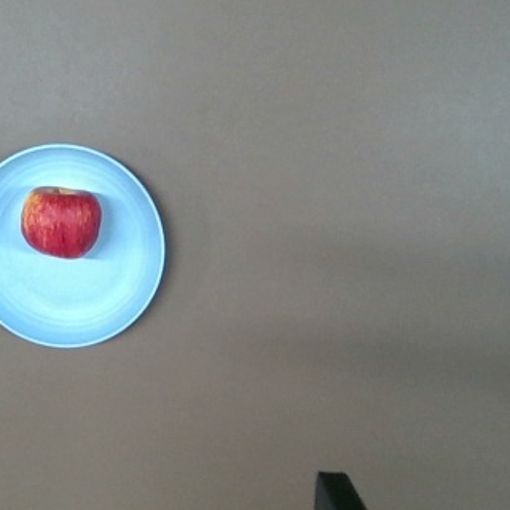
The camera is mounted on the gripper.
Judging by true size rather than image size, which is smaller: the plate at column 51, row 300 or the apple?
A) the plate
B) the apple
B

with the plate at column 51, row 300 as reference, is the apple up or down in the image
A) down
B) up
B

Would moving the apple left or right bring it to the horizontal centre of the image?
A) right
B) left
A

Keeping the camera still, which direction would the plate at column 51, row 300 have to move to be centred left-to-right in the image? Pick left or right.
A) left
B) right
B

